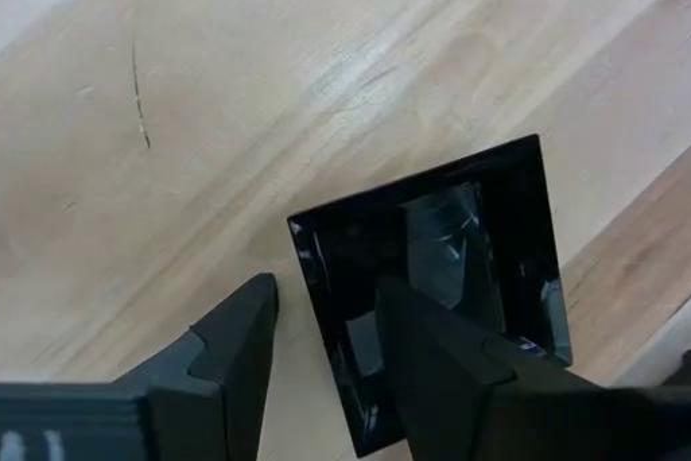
**to reach the small square black plate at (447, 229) the gripper should move how much each direction in its frame
(in m) Answer in a sentence.**
The fingertips will meet the small square black plate after a gripper-frame move of 0.028 metres to the right, 0.017 metres up and 0.003 metres forward.

